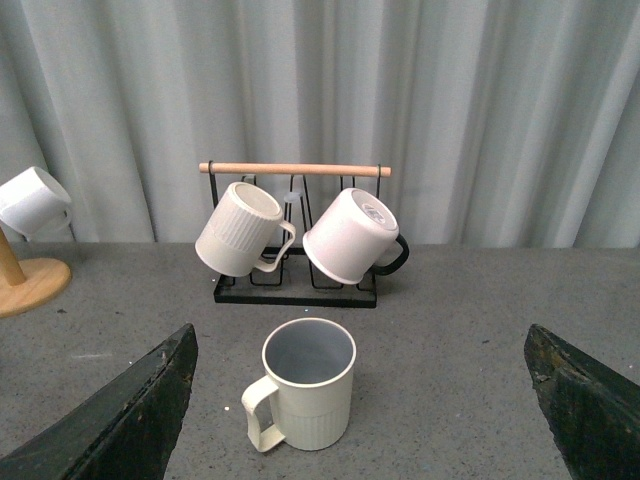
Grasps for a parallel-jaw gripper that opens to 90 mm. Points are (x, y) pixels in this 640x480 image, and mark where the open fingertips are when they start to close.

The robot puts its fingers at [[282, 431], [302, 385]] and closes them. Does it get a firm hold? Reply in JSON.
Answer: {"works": true}

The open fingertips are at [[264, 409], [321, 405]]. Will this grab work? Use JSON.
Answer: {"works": false, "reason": "too_narrow"}

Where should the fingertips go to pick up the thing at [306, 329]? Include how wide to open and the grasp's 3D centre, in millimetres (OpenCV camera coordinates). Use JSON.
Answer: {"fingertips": [[261, 364], [355, 390]], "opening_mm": 90, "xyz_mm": [-12, 119, 357]}

